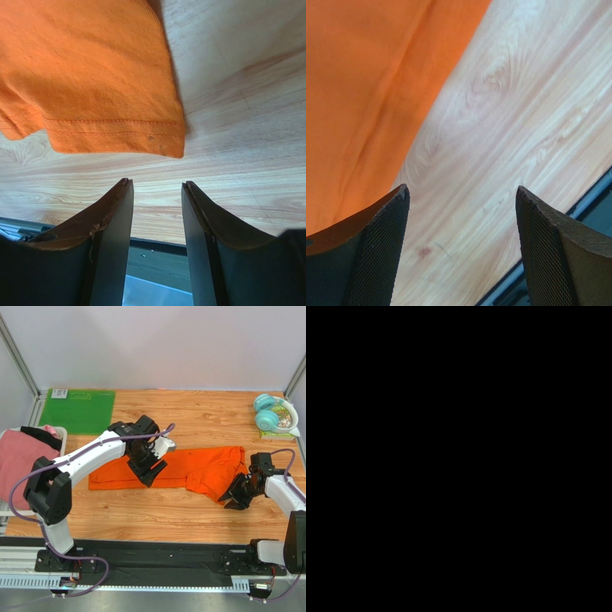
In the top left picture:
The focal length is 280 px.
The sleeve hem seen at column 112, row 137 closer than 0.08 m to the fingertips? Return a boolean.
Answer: True
